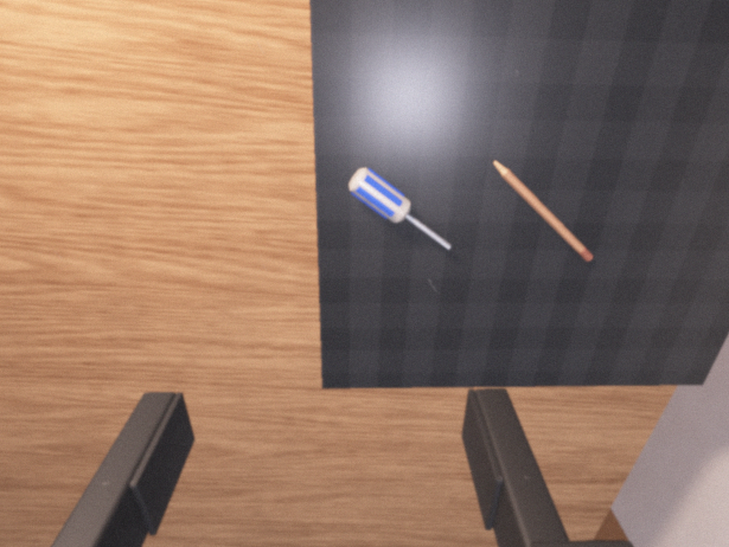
### Which is farther from the spot the photo was taken from, the screwdriver located at 387,200 or the spot at 336,446?
spot at 336,446

### camera distance: the spot at 340,34 less than the spot at 651,383?
Yes

### Estimate depth: the pencil located at 543,211. In inches, please. A rough figure will do. Digits only.
14

### Please give distance of the screwdriver located at 387,200 from the pencil located at 543,211. In inches, please. A rough figure will do. Digits only.
5

### What's the z-distance of the spot at 680,73 from the camera in inches? A rough figure will do. Digits only.
12

### Please tell me the depth of the spot at 82,116 as seen from the camera. In inches, please. A rough figure will do. Digits only.
12

